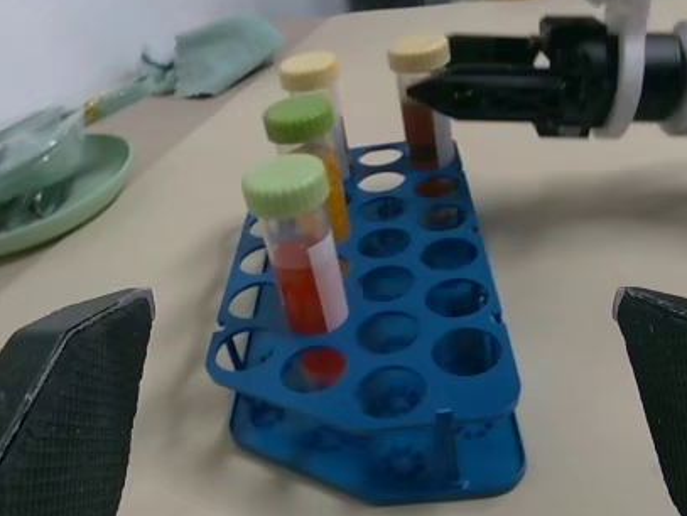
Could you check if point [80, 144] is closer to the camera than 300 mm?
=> No
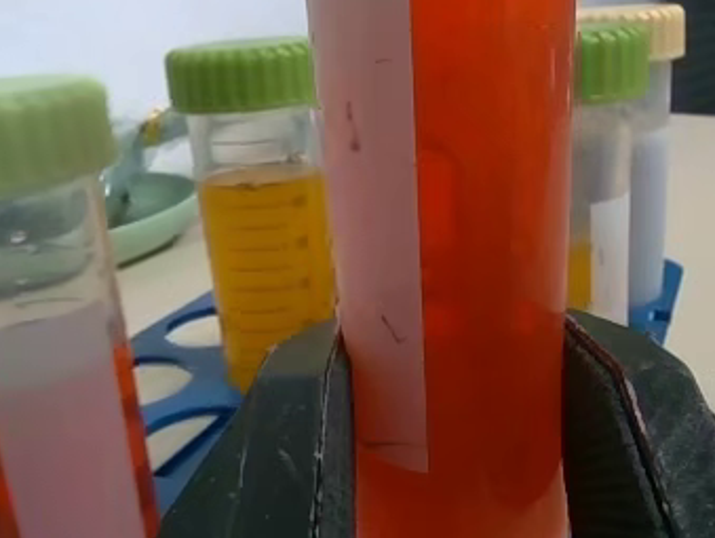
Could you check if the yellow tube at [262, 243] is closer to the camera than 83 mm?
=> No
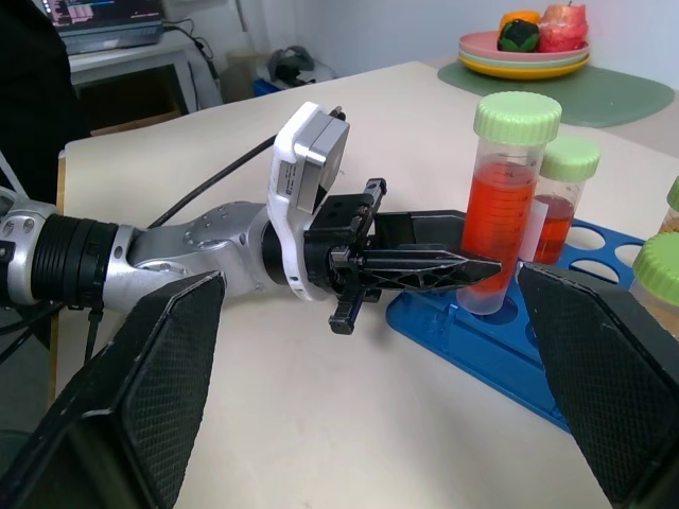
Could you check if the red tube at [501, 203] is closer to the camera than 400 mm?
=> Yes
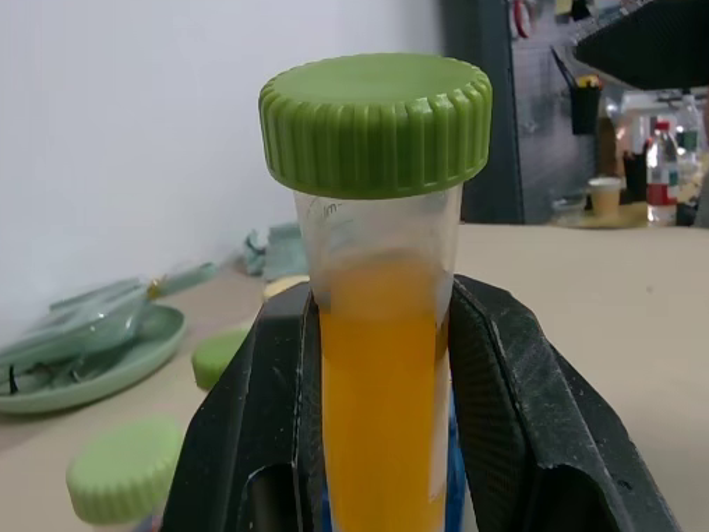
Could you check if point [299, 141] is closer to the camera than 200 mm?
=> Yes
